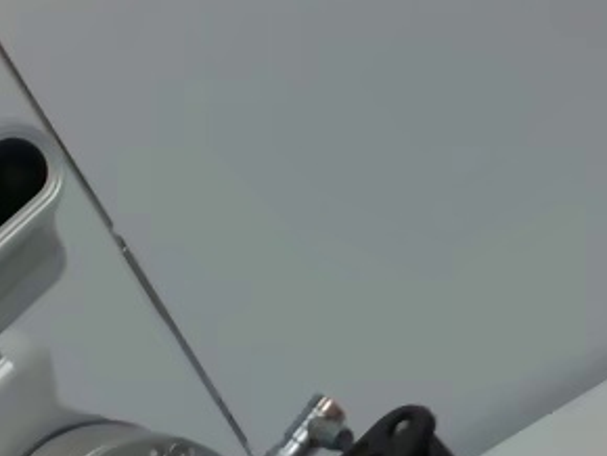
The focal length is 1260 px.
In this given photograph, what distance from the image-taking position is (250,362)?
2.408ft

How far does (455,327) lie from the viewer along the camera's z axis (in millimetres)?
748

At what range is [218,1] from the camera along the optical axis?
0.688 metres

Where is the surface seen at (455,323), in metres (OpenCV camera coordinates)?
(0.090, 0.057, 0.747)

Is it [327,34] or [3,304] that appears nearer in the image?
[3,304]

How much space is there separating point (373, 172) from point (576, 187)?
0.122m

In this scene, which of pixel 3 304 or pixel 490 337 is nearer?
pixel 3 304

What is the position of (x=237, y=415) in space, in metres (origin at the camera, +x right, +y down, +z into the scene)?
(-0.039, 0.110, 0.740)

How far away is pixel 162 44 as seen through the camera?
2.259ft

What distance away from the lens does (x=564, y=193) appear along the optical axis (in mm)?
740

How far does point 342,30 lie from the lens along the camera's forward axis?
70.1 centimetres

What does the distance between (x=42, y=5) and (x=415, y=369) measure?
0.971ft

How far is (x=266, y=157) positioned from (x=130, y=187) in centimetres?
7.7

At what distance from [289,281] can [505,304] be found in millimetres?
131

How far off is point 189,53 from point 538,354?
10.81 inches

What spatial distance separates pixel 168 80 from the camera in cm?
69.3

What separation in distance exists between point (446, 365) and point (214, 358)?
0.455 ft

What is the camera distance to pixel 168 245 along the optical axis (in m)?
0.712

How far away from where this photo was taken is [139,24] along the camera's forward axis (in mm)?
684

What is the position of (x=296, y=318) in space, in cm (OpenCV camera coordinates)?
(-0.4, 5.3, 73.2)
